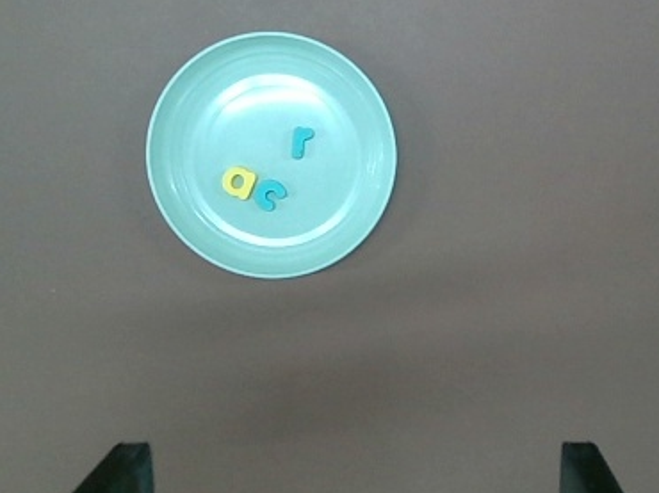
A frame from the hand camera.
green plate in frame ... yes
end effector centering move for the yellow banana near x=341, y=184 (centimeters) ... yellow banana not found
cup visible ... no
